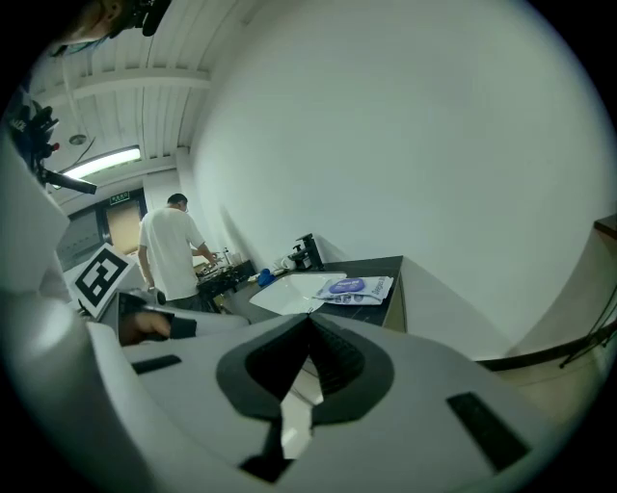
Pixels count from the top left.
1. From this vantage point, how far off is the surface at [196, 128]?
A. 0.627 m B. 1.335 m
B
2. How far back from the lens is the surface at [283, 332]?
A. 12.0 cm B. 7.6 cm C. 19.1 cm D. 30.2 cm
B
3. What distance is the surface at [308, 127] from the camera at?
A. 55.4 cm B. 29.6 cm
A
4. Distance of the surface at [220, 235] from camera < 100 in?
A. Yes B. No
A
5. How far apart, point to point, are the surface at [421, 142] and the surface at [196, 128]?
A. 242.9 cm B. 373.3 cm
A
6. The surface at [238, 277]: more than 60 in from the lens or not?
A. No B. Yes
A
